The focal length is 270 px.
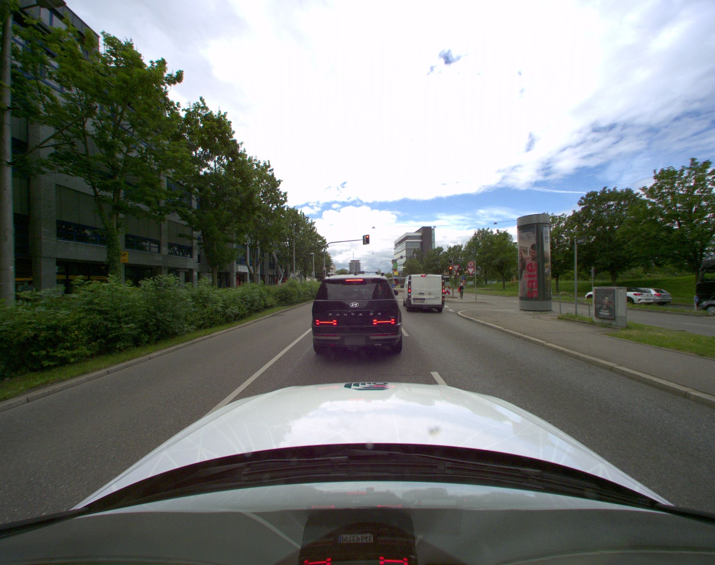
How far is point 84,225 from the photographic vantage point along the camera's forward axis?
14870 millimetres

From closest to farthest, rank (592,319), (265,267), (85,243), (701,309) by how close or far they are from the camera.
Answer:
(592,319) → (85,243) → (701,309) → (265,267)

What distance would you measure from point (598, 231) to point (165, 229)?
46.1 metres

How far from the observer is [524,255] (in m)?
13.7

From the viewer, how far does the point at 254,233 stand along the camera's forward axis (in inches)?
1034

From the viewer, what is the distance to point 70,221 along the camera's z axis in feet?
46.2

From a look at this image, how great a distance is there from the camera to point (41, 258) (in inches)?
509

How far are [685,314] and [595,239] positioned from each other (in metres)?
22.9

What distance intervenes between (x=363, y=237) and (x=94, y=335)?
24.3 m

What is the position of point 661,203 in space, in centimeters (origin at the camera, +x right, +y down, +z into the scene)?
(2490, -634, 2228)

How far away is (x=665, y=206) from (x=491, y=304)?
16089mm

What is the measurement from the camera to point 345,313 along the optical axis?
16.7 feet

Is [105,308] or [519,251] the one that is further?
[519,251]

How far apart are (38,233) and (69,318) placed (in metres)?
12.8

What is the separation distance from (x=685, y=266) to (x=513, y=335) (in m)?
28.3

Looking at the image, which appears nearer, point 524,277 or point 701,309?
point 524,277

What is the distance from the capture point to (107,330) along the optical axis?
19.1 ft

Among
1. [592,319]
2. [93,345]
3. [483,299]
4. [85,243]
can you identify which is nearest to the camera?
[93,345]

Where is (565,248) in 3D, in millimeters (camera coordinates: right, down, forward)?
(25549, -4053, 33614)

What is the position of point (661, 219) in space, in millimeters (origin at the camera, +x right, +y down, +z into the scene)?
(26135, -5340, 23407)

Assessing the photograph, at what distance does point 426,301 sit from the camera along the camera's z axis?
13.4 m

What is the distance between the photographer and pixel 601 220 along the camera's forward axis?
31397 millimetres

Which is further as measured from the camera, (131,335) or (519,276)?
(519,276)
